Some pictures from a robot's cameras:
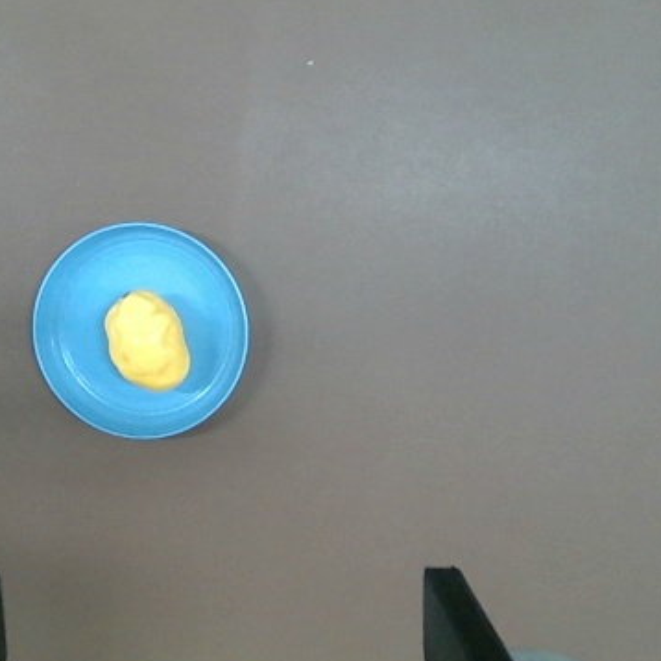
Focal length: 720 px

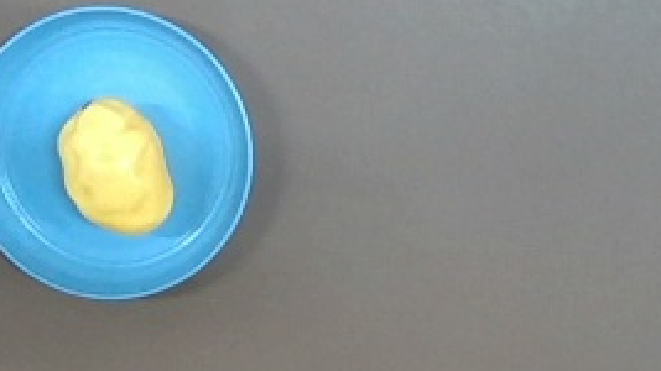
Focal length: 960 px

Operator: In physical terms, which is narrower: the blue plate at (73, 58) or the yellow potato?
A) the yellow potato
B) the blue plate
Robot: A
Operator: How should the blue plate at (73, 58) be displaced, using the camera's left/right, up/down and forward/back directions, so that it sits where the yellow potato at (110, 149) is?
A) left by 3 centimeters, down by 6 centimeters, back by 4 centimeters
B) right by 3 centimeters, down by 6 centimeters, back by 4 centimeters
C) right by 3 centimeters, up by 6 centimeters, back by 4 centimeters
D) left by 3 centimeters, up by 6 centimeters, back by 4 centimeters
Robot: B
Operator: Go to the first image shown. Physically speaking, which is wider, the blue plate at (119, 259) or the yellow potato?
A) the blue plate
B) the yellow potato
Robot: A
